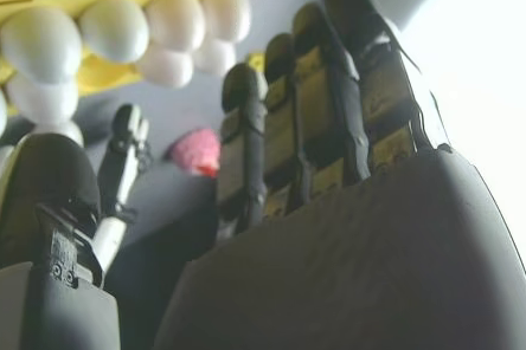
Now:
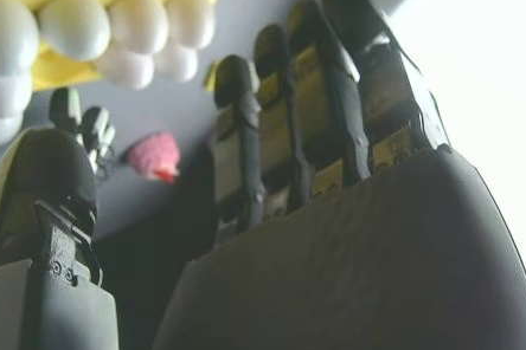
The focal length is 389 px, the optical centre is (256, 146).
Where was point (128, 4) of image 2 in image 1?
[164, 3]
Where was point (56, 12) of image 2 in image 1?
[95, 17]
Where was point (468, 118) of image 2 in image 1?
[525, 94]
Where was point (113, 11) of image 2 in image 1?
[149, 11]
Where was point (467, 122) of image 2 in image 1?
[524, 98]
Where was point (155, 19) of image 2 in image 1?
[191, 16]
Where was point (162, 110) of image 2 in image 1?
[202, 106]
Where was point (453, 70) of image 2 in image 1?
[506, 43]
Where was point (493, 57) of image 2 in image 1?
out of view
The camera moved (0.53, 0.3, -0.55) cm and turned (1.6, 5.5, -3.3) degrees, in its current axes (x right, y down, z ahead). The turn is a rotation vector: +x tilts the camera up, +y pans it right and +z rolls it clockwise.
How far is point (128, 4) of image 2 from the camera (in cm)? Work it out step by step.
Match in image 1: (164, 3)
Lens distortion: small
With the camera's turn undone = (164, 3) rotated by (-1.6, -5.5, 3.3) degrees = (133, 5)
Disparity in x = 133 - 128 = 5 px, too small to triangulate
Depth by eye ~ 26.1 cm
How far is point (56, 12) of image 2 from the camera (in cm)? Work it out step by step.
Match in image 1: (95, 17)
Lens distortion: small
With the camera's turn undone = (95, 17) rotated by (-1.6, -5.5, 3.3) degrees = (59, 13)
Disparity in x = 59 - 56 = 3 px, too small to triangulate
Depth by eye ~ 23.0 cm
